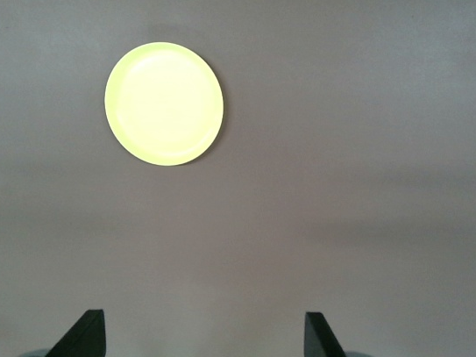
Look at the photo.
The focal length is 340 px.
(1) At what distance from the camera does the yellow plate located at (163,98) appear? Tell me briefly.
Solution: I'd say 53.3 cm.
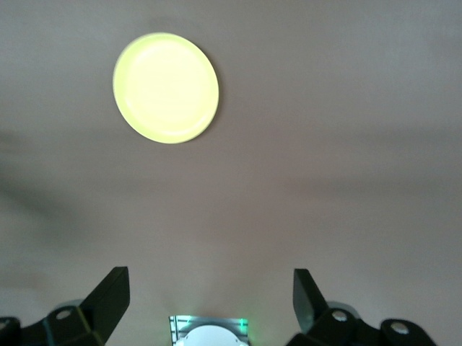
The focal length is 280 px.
(2) At what distance from the camera does the yellow plate located at (164,79) appear? Tell me briefly.
Solution: I'd say 49.2 cm.
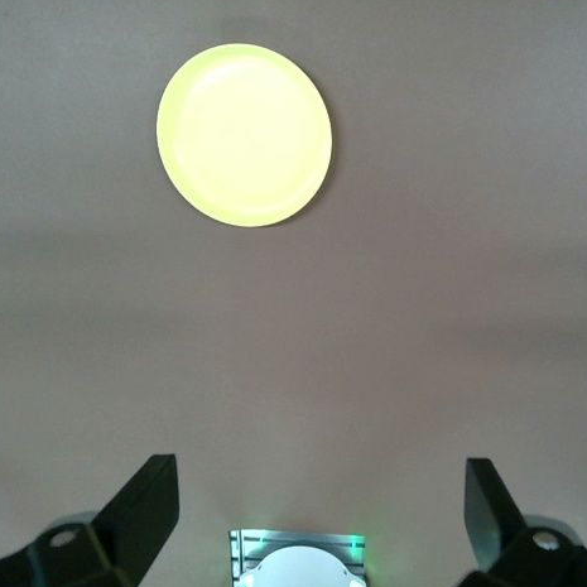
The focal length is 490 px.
(3) At what distance from the camera does the yellow plate located at (243,116) appear? Tell me briefly.
Solution: I'd say 52.0 cm.
